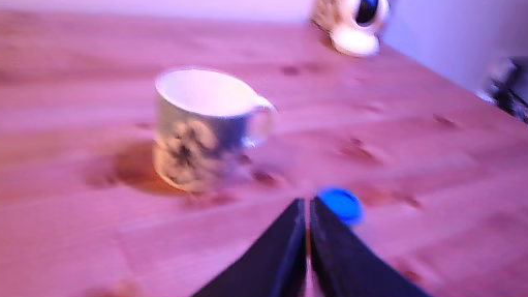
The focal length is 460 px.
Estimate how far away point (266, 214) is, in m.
0.385
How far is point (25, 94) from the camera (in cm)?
45.3
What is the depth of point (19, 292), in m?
0.274
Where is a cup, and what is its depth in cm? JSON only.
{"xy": [207, 123], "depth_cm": 37.2}
